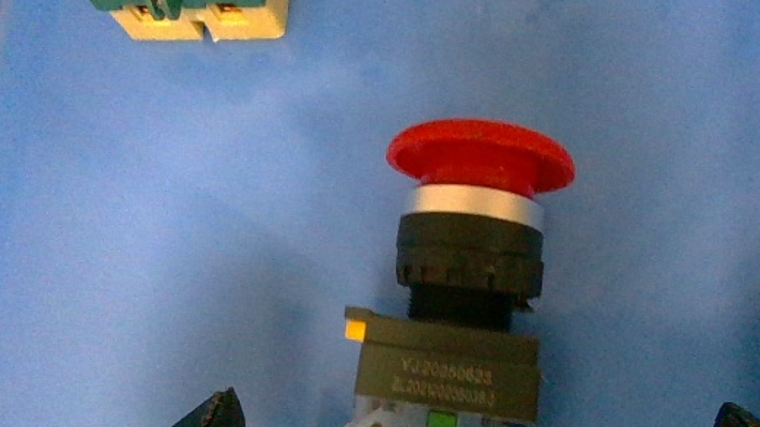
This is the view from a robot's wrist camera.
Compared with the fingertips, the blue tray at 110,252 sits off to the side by three inches left.
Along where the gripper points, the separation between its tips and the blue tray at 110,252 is two inches.
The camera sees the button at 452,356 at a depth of four inches.
